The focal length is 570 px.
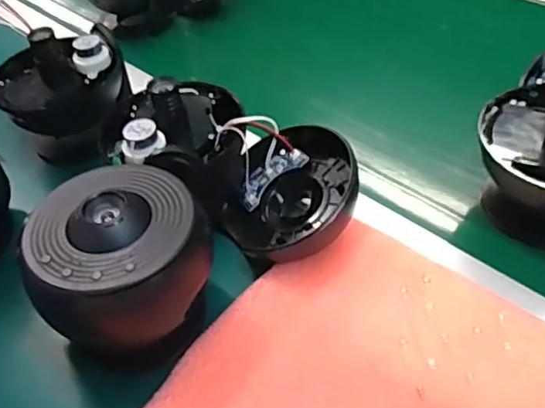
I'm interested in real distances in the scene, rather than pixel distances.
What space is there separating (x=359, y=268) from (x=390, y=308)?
37mm

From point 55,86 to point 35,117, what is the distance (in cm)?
3.2

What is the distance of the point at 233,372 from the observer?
1.233 feet

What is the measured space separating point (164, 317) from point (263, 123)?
6.68 inches

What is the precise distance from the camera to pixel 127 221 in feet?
1.105

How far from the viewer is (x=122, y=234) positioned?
333mm

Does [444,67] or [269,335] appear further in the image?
[444,67]

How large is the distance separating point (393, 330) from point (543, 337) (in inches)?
3.69

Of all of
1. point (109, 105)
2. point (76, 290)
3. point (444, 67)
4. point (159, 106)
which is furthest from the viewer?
point (444, 67)

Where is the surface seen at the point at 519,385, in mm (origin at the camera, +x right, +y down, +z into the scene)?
(149, 110, 359)

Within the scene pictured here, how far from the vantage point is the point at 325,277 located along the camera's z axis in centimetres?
42.1

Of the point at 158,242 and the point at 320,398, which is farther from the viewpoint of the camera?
the point at 320,398

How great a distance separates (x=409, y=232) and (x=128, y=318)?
0.805 ft

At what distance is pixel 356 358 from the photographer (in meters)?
0.381

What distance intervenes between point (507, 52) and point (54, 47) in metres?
0.483

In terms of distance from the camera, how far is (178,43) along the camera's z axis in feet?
2.224

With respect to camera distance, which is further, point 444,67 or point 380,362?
point 444,67

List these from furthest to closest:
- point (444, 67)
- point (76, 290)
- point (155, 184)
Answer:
1. point (444, 67)
2. point (155, 184)
3. point (76, 290)

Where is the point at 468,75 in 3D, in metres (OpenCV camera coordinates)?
(0.217, -0.143, 0.632)

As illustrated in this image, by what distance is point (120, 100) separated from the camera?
0.531 m

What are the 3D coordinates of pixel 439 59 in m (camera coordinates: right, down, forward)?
(0.190, -0.165, 0.646)

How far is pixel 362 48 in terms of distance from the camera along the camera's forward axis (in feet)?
2.162

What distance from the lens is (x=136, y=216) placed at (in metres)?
0.339
